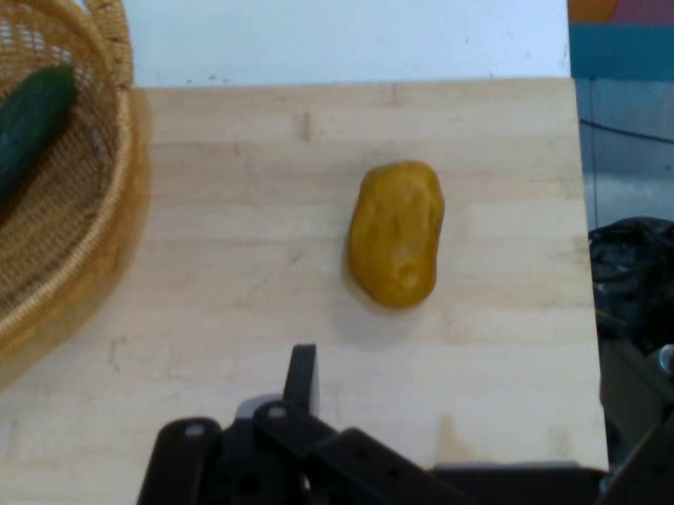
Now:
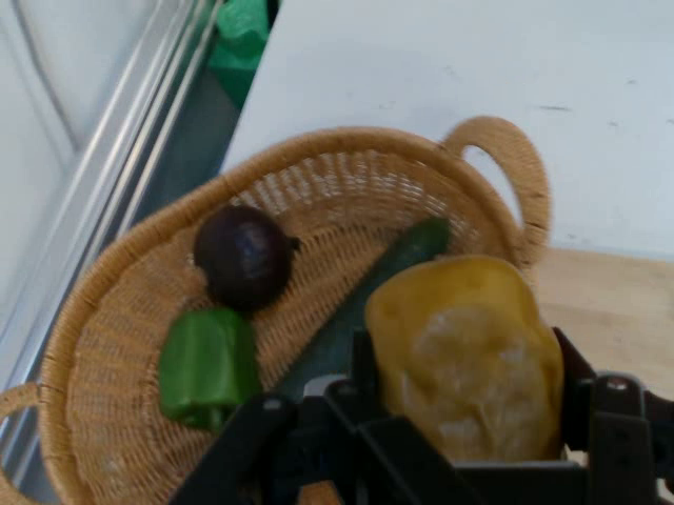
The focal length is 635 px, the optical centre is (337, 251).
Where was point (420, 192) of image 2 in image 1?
[42, 44]
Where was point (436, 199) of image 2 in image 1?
[58, 49]
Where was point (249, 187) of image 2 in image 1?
out of view
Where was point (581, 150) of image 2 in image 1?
out of view
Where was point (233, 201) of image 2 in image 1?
out of view
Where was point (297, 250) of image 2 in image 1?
out of view
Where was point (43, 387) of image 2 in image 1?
out of view
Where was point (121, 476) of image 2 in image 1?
out of view
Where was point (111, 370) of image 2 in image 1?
out of view
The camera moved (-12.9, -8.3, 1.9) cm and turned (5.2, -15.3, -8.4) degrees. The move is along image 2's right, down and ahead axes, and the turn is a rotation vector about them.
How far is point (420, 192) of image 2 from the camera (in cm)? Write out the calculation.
Same point in image 1: (42, 44)
Lens distortion: small
Without the rotation = (42, 44) rotated by (-5.2, 15.3, 8.4) degrees = (259, 94)
Parallax in x = 259 - 420 = -161 px
Pixels from centre = 259 - 337 = -78 px
Depth = (focal length * move right - pixels from centre * move ahead) / parallax = (635 * (-12.9) - (-78) * 1.9) / (-161) = (-8191.5 - (-148.2)) / (-161) = -8043.3 / (-161) = 50.0 cm
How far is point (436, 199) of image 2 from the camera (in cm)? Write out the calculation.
Same point in image 1: (58, 49)
Lens distortion: small
Without the rotation = (58, 49) rotated by (-5.2, 15.3, 8.4) degrees = (272, 99)
Parallax in x = 272 - 436 = -164 px
Pixels from centre = 272 - 337 = -65 px
Depth = (focal length * move right - pixels from centre * move ahead) / parallax = (635 * (-12.9) - (-65) * 1.9) / (-164) = (-8191.5 - (-123.5)) / (-164) = -8068 / (-164) = 49.2 cm
